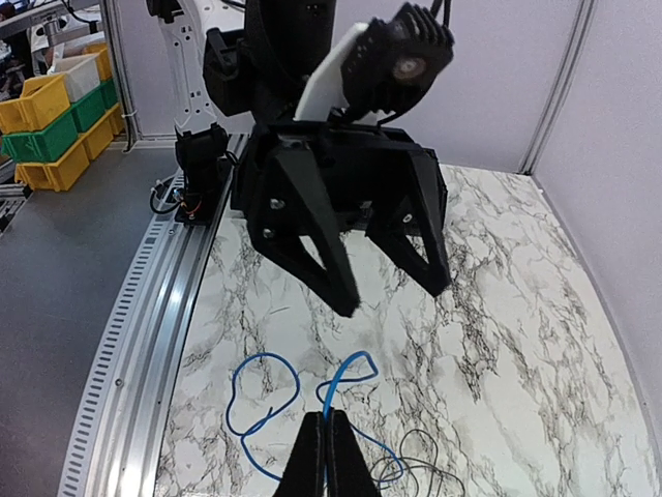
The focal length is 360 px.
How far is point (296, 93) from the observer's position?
0.22 m

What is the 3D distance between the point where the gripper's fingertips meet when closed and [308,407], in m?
0.33

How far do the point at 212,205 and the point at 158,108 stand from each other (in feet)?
1.14

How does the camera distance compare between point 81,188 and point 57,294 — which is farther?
point 81,188

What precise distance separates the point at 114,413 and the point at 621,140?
0.94 metres

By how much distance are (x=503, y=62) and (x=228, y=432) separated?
2.830ft

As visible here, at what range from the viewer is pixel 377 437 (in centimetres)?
36.9

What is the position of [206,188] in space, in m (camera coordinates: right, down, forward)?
(-0.214, -0.104, 0.628)

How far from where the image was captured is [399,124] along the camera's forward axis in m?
0.79

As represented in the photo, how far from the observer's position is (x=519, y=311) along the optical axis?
50.5 centimetres

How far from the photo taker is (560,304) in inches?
20.31

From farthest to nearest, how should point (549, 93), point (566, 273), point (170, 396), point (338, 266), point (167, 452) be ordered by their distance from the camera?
point (549, 93) → point (566, 273) → point (170, 396) → point (167, 452) → point (338, 266)

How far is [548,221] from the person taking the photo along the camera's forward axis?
671 millimetres

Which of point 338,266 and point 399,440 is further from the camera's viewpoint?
point 399,440

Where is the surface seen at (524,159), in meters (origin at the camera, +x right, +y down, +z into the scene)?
(0.543, -0.229, 0.833)

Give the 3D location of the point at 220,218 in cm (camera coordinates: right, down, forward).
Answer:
(-17.7, -4.6, 60.4)

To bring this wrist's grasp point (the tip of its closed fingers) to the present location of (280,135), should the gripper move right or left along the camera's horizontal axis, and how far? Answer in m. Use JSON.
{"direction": "left", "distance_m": 0.023}

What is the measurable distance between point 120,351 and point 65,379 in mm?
95

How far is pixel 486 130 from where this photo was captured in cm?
78.8

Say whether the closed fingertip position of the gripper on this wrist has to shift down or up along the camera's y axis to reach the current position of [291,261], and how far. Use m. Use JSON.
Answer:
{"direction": "up", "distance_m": 0.044}

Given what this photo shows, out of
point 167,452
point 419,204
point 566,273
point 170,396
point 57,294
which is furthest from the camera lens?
point 566,273

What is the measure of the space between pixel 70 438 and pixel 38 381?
0.11 m

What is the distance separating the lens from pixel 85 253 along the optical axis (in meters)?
0.53

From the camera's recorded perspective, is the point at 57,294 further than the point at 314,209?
Yes

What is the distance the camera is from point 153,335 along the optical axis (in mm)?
441

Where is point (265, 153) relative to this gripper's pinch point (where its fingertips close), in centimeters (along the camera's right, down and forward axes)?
(-3.1, -10.0, 8.8)

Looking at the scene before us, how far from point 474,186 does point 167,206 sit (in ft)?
2.09
